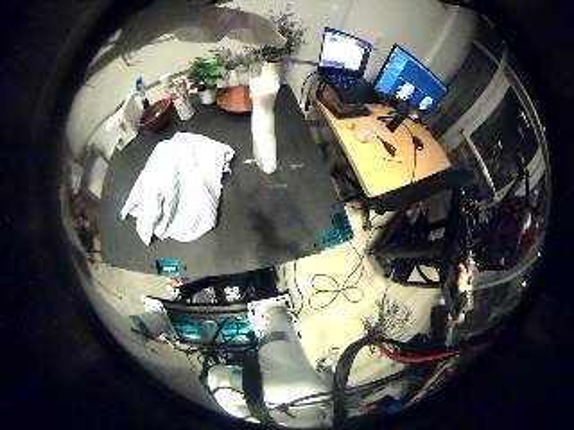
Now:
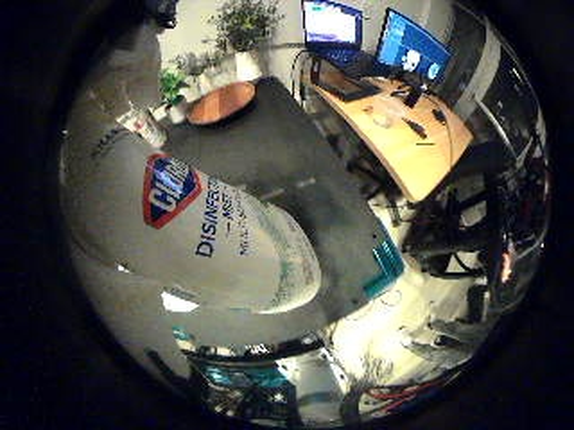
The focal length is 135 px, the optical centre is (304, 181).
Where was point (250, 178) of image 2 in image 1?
hidden
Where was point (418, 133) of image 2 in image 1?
[389, 151]
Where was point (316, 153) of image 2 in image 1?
[307, 150]
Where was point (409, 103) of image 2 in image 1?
[391, 126]
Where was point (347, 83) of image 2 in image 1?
[344, 104]
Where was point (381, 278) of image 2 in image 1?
[335, 237]
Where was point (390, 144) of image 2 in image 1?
[361, 154]
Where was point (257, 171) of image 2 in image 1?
hidden
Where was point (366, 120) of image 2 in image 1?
[348, 134]
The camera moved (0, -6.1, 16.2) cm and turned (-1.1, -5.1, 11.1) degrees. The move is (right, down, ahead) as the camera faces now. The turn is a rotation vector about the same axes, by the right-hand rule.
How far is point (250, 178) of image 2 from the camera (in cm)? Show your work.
In image 1: hidden, so can't triangulate
Depth by eye ≈ 29.3 cm
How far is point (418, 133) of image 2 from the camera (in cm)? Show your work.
In image 1: (389, 151)
Lens distortion: too large to triangulate
Depth by eye ≈ 42.0 cm
